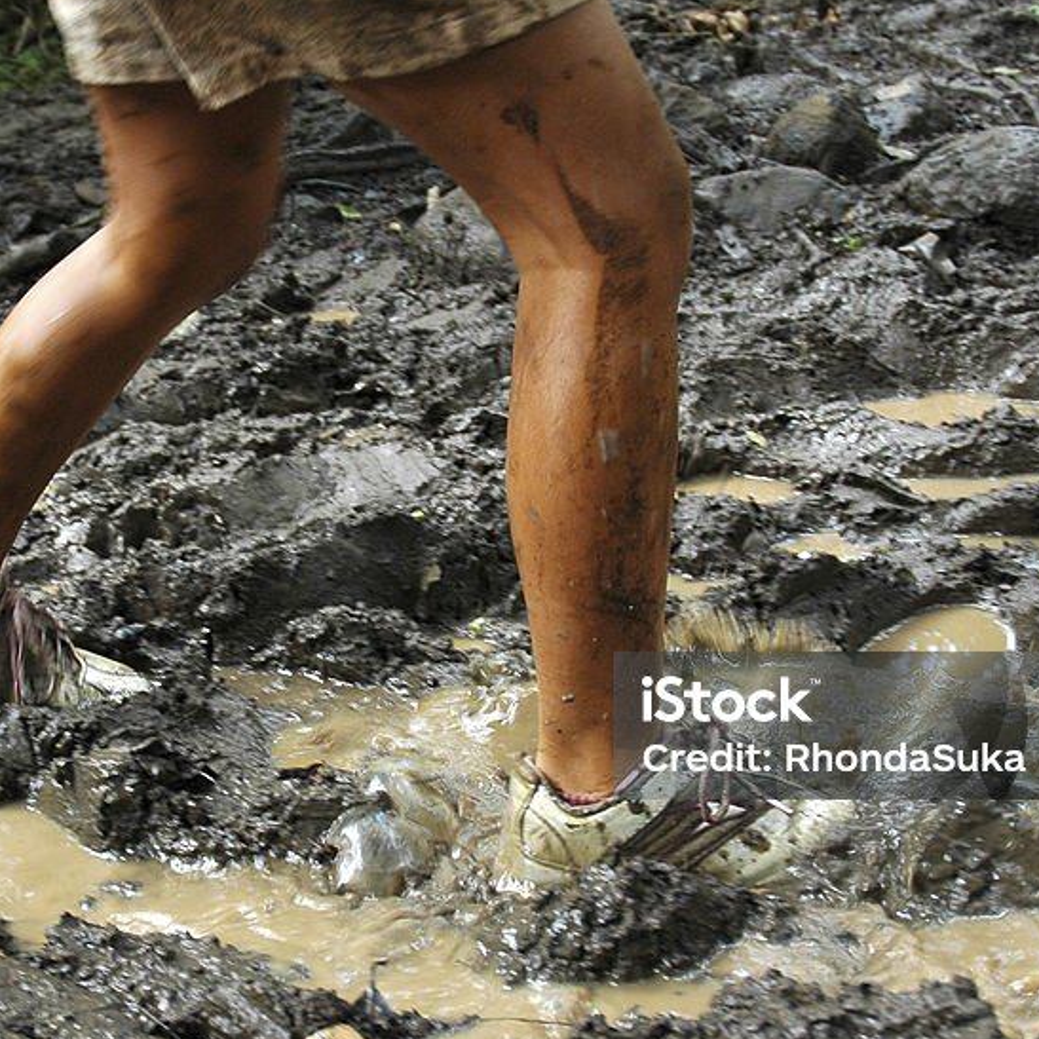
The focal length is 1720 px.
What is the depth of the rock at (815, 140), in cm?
498.4
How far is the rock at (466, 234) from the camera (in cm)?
457.4
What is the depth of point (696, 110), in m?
5.43
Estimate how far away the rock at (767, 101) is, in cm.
571.1
